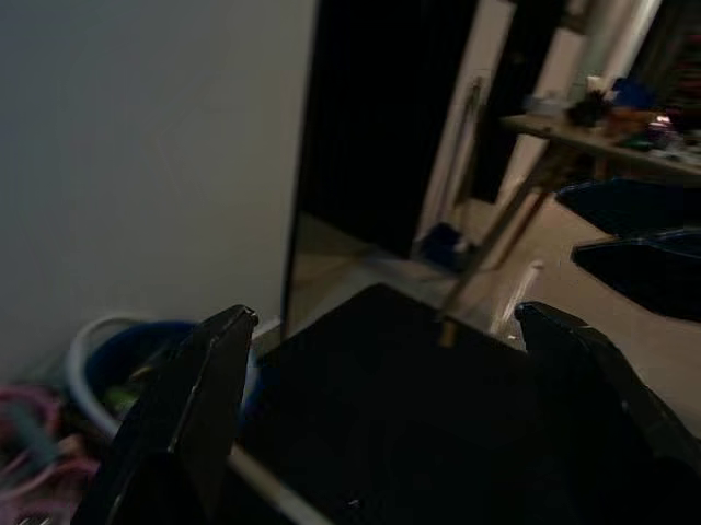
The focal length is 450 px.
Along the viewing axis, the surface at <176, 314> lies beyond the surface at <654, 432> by 30in.
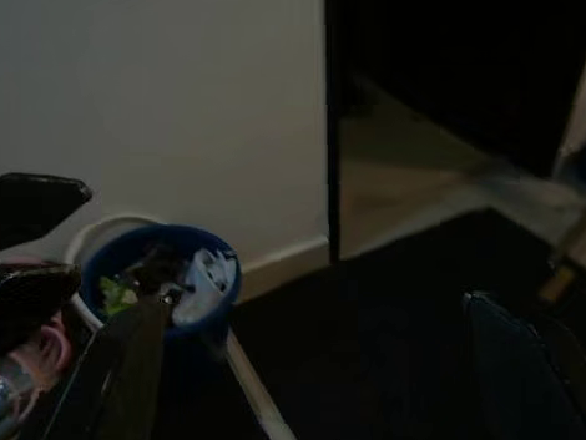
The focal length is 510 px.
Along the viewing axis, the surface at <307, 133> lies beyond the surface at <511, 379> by 36in.
